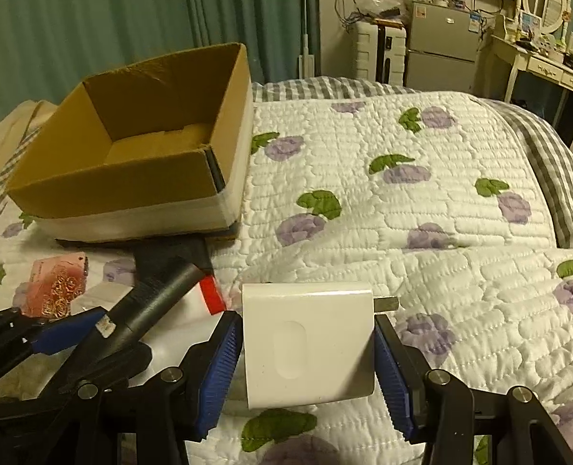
> Point (507, 399) is it farther from camera than point (160, 161)?
a) Yes
b) No
b) No
> What's the z-distance of point (445, 88) from the camera?
a) 2022 mm
b) 626 mm
c) 1368 mm
d) 926 mm
c) 1368 mm
> Which has the lower depth value, point (282, 9) or point (147, 243)?
a) point (147, 243)
b) point (282, 9)
a) point (147, 243)
> Distance from camera to point (213, 201): does it exceed 500 mm?
a) No
b) Yes
a) No
> What's the as-the-crow-flies distance from point (278, 101) to point (507, 399)?
a) 402 mm
b) 129 mm
c) 188 mm
d) 275 mm
a) 402 mm
> How far away does point (278, 101) sit from the point where this was shot?
a) 748 mm
b) 193 mm
c) 380 mm
c) 380 mm
